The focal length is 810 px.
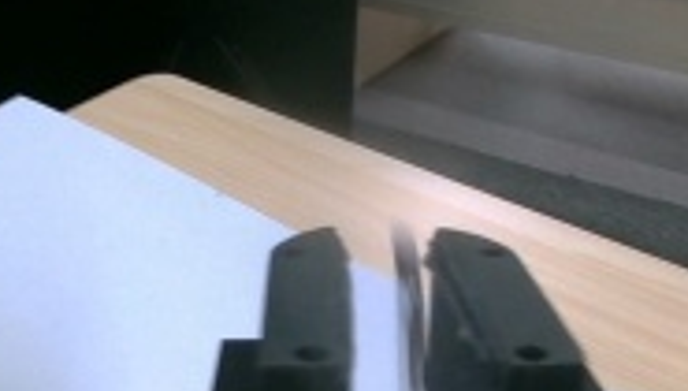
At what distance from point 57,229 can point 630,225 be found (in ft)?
4.108

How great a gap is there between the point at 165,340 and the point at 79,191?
0.130 metres

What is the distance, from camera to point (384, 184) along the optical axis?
0.430 meters

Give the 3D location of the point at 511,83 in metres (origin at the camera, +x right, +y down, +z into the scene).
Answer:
(0.382, -0.253, 1.890)

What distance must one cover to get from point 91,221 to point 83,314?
0.225ft

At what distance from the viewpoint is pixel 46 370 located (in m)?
0.303

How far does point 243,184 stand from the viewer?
0.443 metres

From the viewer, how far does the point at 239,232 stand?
366 millimetres

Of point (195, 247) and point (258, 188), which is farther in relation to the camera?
point (258, 188)

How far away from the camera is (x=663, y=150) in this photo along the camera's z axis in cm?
160.2

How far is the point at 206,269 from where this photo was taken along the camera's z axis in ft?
1.131

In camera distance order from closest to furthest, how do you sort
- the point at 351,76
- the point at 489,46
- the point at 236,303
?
the point at 236,303 < the point at 351,76 < the point at 489,46

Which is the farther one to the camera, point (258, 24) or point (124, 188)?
point (258, 24)

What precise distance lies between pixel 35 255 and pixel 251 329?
12.2cm

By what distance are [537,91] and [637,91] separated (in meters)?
0.212

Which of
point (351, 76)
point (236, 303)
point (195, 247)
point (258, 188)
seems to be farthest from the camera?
point (351, 76)

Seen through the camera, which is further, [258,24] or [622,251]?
[258,24]

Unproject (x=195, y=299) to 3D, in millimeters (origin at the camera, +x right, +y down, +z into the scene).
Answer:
(-62, 43, 330)

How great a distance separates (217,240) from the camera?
14.27 inches

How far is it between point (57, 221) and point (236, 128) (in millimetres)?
139

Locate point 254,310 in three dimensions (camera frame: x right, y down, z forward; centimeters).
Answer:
(-3.6, 4.6, 32.1)

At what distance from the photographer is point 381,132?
5.904 ft

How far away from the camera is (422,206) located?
0.410 meters
